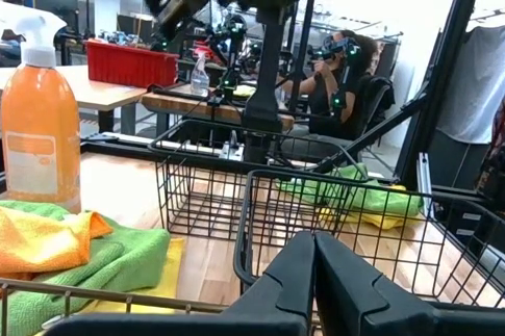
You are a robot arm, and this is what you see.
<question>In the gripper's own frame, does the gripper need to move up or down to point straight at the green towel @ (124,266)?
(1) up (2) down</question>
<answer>2</answer>
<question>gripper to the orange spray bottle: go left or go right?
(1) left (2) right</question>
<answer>1</answer>
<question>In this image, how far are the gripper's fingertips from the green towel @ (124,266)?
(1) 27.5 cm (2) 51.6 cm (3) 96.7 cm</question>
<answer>1</answer>
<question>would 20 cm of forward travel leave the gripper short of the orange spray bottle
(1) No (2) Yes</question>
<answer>2</answer>
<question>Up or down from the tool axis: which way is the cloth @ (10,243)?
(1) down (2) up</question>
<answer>1</answer>
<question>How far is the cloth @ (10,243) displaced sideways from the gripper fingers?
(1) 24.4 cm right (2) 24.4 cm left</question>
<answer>2</answer>
